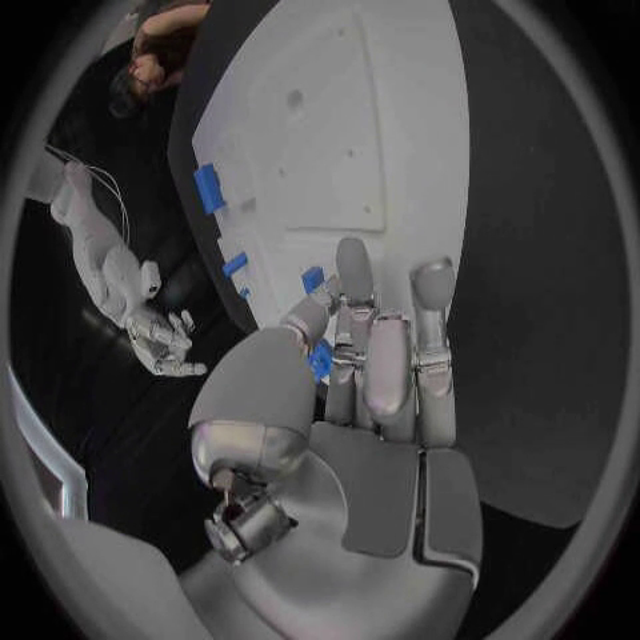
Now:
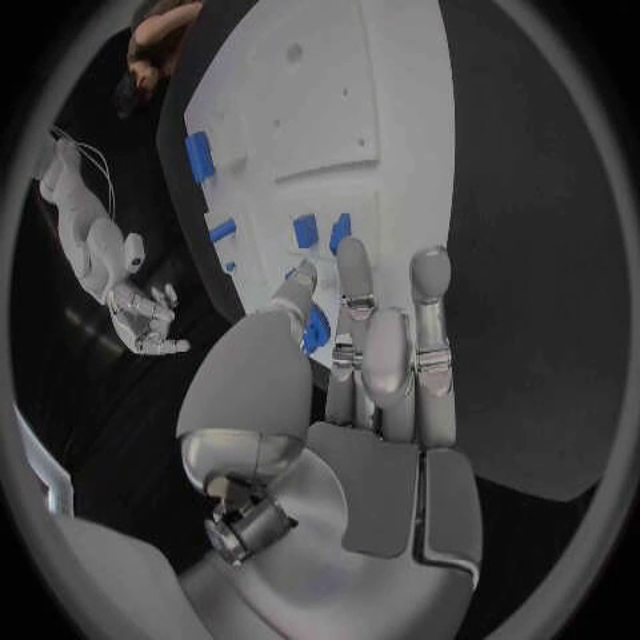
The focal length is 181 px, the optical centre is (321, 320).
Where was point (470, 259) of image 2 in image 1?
[470, 326]
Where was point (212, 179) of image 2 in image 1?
[223, 209]
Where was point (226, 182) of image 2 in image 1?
[236, 215]
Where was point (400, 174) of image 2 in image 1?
[406, 242]
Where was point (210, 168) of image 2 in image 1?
[220, 201]
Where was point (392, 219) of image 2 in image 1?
[396, 283]
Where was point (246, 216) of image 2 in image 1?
[257, 253]
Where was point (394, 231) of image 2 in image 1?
[397, 294]
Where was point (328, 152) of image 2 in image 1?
[333, 214]
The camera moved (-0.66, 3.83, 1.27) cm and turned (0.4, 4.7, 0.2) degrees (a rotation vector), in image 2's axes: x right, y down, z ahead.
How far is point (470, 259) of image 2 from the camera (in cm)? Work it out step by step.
Match in image 1: (470, 326)
Lens distortion: too large to triangulate
Depth by eye: about 9.9 cm
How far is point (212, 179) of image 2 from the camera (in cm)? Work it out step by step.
Match in image 1: (223, 209)
Lens distortion: too large to triangulate
Depth by eye: about 22.9 cm
